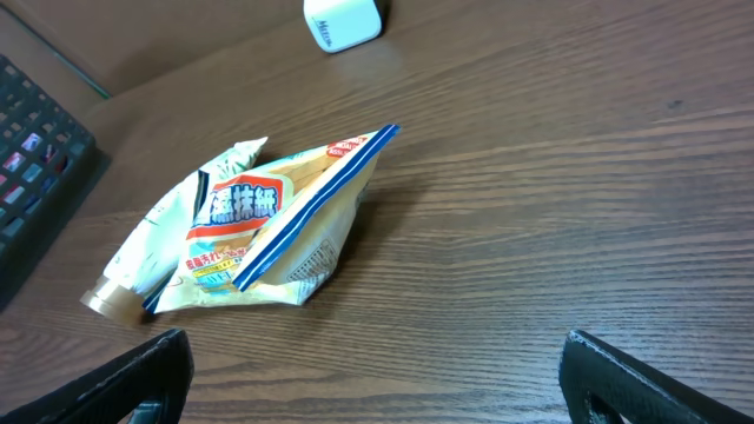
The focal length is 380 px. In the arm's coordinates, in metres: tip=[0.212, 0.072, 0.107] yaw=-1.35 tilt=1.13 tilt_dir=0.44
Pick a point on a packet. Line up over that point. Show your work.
Packet: at (265, 237)
Going straight down, the gripper lands at: (479, 423)
Gap right in the picture ≈ -0.095 m
Gap up in the picture ≈ 0.092 m
Picture right, in the arm's axes = (cos(yaw), sin(yaw)) = (cos(-1.35), sin(-1.35)) = (0.219, -0.976)
Picture up, in the arm's axes = (-sin(yaw), cos(yaw)) = (0.976, 0.219)
Move = gap right × picture right + gap up × picture up = -0.095 × (0.219, -0.976) + 0.092 × (0.976, 0.219) = (0.069, 0.113) m
Goal = tip + move = (0.212, 0.072) + (0.069, 0.113) = (0.281, 0.185) m
Length of the move = √(0.069² + 0.113²) = 0.132 m
Lined up before the move (within 0.02 m)? 0.132 ≥ 0.02, so no
